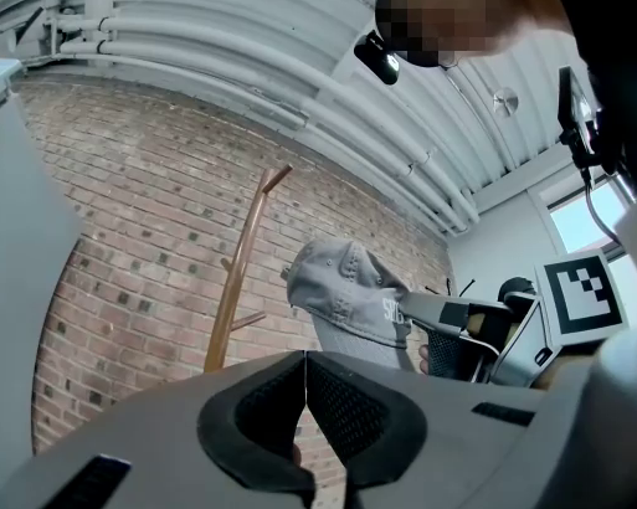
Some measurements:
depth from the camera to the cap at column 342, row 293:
17.8 cm
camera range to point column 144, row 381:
36.7 cm
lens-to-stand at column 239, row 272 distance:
34.4 cm
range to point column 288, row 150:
111.2 cm
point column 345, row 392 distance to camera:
7.1 cm
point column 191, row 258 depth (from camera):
59.2 cm
